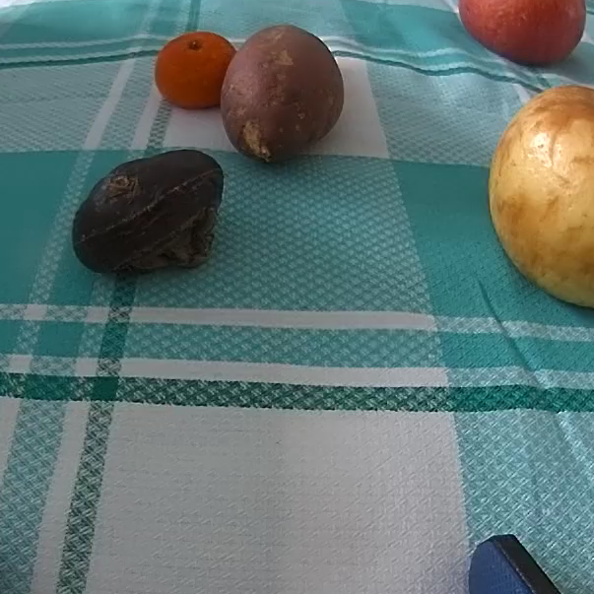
Of the small orange @ x=192, y=65 and the dark wrinkled fruit @ x=149, y=212, the camera is closer to the dark wrinkled fruit.
From the small orange @ x=192, y=65 to the dark wrinkled fruit @ x=149, y=212 it is 9.3 centimetres.
To grasp the dark wrinkled fruit @ x=149, y=212, the gripper must open about 3.6 centimetres.
